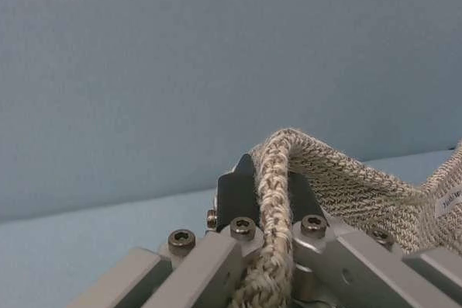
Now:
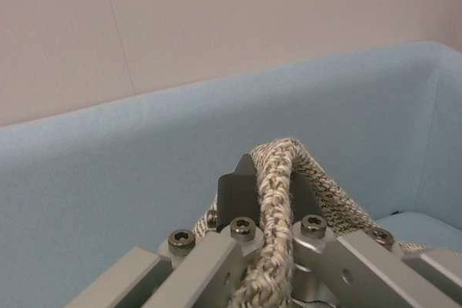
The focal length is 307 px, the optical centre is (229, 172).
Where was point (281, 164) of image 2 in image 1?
moved
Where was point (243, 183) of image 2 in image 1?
moved
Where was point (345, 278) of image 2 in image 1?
on the gripper
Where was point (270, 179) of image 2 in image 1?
moved
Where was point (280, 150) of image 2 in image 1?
moved
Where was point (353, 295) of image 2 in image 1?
on the gripper
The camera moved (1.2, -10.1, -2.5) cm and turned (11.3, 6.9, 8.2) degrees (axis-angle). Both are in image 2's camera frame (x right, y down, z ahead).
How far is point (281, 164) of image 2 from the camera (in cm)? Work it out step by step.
Same point in image 1: it moved, so can't triangulate
Depth ≈ 16.9 cm
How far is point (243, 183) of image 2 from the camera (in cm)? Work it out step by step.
Same point in image 1: it moved, so can't triangulate
Depth ≈ 16.3 cm
